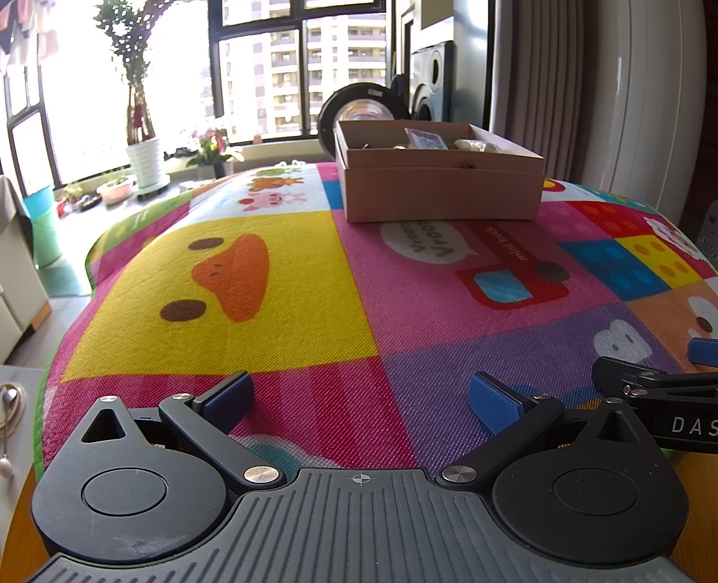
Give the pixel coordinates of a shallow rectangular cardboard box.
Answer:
(442, 192)

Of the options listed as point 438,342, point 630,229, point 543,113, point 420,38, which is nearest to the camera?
point 438,342

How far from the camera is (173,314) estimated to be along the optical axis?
0.632 ft

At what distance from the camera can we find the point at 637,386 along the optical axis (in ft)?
0.359

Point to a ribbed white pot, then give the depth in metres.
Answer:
(145,162), 1.944 metres

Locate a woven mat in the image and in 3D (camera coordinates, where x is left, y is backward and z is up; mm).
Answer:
[313,287], at (30, -222, 6)

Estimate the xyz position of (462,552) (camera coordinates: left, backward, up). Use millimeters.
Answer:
(-16, -39, -40)

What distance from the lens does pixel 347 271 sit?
0.236m

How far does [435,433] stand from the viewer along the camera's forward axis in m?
0.135

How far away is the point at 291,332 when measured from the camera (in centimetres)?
18.7

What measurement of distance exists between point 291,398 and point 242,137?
8.976ft

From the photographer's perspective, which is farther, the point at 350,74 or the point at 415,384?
the point at 350,74

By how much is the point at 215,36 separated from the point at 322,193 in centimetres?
265.1

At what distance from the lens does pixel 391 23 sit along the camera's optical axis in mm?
1836

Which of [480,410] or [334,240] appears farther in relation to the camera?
[334,240]

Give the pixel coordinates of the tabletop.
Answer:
(27, 538)

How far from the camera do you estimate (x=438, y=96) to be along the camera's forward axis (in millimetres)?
1128

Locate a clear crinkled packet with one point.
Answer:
(424, 136)

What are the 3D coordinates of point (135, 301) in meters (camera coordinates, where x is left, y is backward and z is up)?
(0.161, -0.204, -0.004)

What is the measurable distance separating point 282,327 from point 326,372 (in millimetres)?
43

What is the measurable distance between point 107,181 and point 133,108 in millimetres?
868

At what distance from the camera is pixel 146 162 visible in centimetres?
194.7
